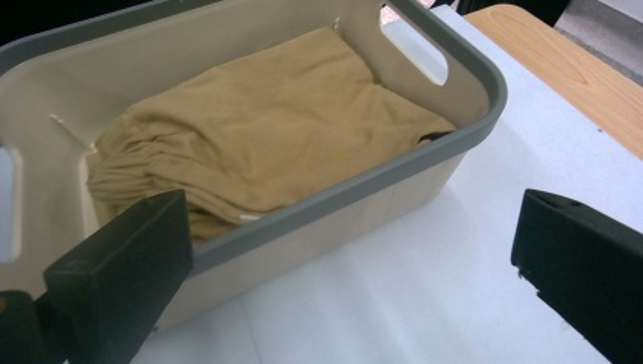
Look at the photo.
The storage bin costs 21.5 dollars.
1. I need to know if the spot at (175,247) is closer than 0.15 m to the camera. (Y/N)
Y
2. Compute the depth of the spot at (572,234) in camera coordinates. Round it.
Maybe 0.07 m.
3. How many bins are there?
One
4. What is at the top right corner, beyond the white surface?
A wooden surface
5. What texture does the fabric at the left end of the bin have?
Bunched and wrinkled
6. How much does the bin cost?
The bin costs 21.5 dollars.
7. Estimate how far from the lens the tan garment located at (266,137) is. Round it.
Depth: 0.23 m.
